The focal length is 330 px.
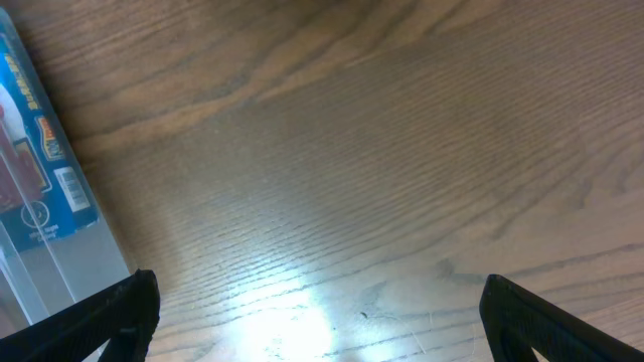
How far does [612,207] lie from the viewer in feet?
0.92

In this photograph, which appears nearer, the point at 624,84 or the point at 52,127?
the point at 52,127

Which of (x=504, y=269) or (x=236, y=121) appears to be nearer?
(x=236, y=121)

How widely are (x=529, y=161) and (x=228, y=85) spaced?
25.7 cm

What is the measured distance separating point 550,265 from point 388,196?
160mm

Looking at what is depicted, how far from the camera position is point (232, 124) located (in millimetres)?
265

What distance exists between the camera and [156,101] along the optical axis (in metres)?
0.26

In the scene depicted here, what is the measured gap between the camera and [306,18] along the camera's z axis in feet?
0.83

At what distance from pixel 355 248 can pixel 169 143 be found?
0.18 meters

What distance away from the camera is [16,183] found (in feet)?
0.77

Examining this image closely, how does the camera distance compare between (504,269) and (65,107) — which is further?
(504,269)

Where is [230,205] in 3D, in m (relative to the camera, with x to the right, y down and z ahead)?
(-0.074, 0.022, 0.274)

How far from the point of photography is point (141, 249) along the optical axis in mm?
279

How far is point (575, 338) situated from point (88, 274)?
30.2cm

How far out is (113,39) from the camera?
0.26 m

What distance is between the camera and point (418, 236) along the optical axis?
280 millimetres

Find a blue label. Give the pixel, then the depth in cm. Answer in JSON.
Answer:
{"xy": [35, 171], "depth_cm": 23.5}

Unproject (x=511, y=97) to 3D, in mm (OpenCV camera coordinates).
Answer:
(157, -68, 265)
